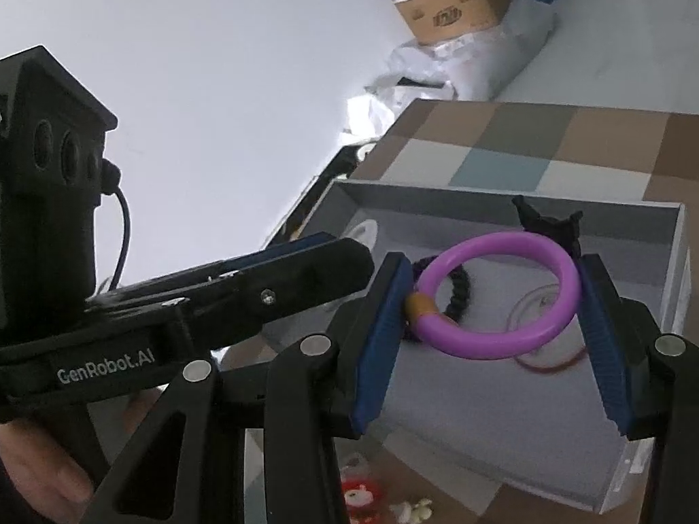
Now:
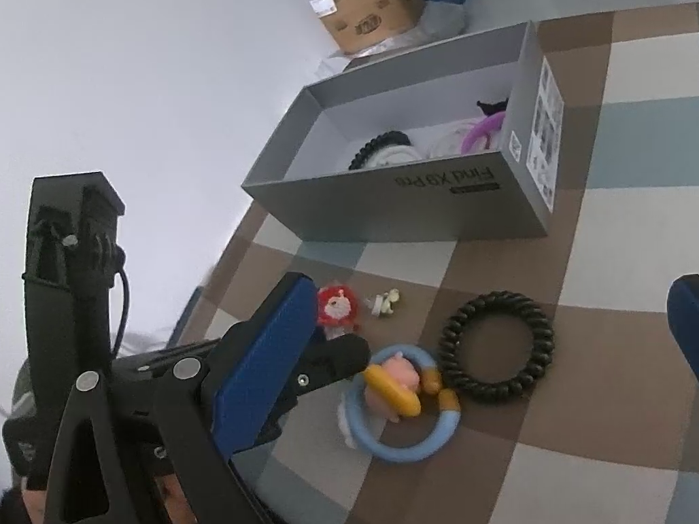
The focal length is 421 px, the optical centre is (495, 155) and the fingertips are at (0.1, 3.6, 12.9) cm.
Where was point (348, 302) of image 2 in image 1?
[370, 495]
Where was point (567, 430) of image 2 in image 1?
out of view
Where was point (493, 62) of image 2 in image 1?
[623, 235]
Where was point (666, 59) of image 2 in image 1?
out of view
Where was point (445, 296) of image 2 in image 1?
out of view
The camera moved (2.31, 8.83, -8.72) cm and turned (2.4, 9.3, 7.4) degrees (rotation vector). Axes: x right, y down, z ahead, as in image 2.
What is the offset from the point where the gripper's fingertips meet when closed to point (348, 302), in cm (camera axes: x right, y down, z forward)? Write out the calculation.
Same point in image 1: (370, 495)
Lens distortion: too large to triangulate
Depth ≈ 21.1 cm
Right of the camera ≈ -8.1 cm
Down from the camera ≈ 8.1 cm
From the fingertips = (right, down, depth) - fingertips = (-8.1, 8.1, 21.1) - (0.1, 3.6, 12.9) = (-8.2, 4.5, 8.2) cm
Between the fingers? no
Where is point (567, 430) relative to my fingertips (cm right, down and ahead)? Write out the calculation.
Same point in image 1: out of view, so can't triangulate
Depth ≈ 13.5 cm
Right of the camera ≈ 2.8 cm
Down from the camera ≈ 10.6 cm
From the fingertips = (right, down, depth) - fingertips = (2.8, 10.6, 13.5) - (0.1, 3.6, 12.9) = (2.7, 7.0, 0.6) cm
Between the fingers? no
